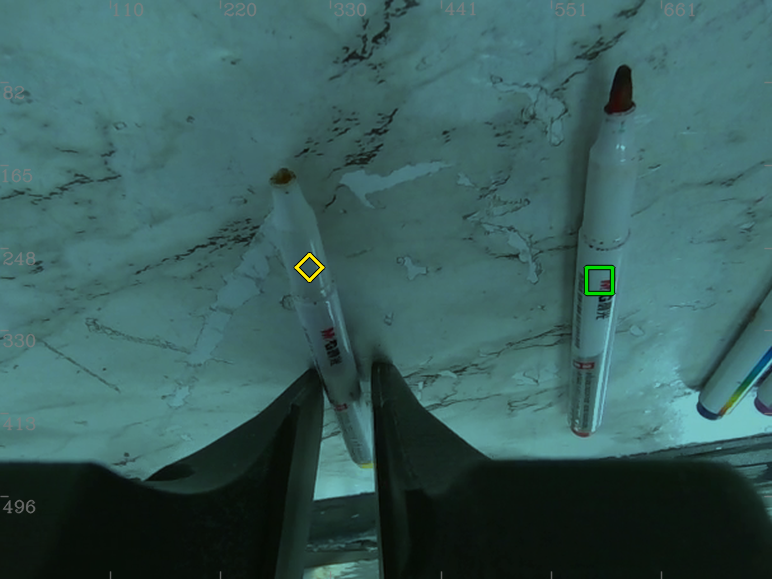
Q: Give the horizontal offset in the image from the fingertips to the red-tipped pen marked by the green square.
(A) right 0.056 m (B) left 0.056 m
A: (A)
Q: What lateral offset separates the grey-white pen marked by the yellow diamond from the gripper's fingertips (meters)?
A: Left 0.005 m
